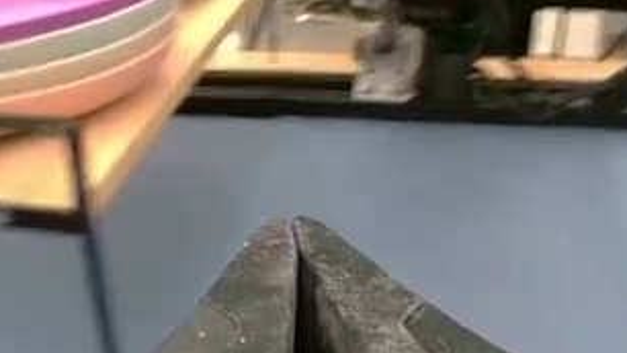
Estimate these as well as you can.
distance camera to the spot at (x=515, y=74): 68.2 centimetres.
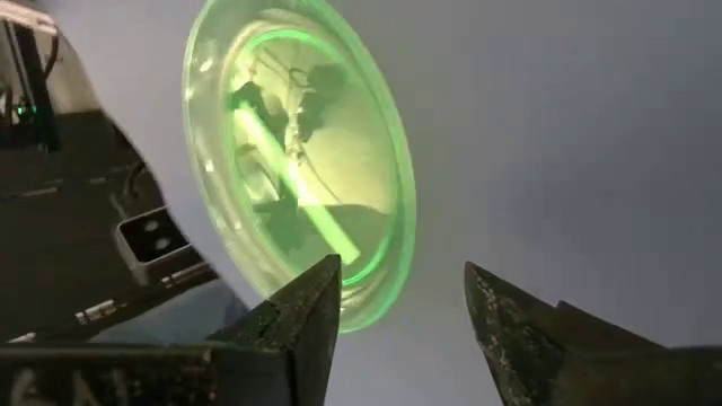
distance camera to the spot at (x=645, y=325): 9.7 centimetres.
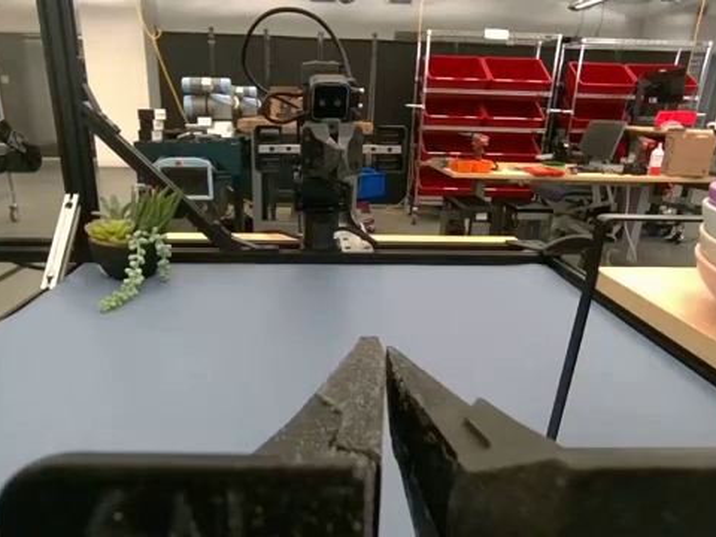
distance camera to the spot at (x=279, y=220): 309.3 centimetres.
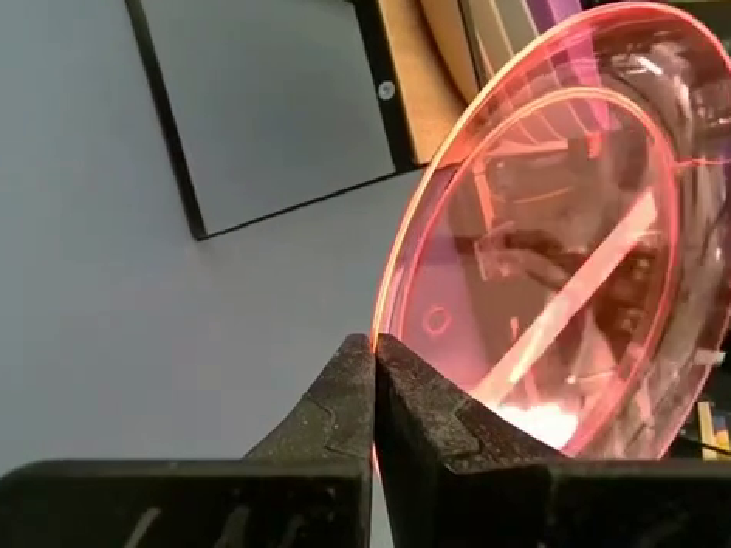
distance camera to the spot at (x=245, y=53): 35.0 centimetres.
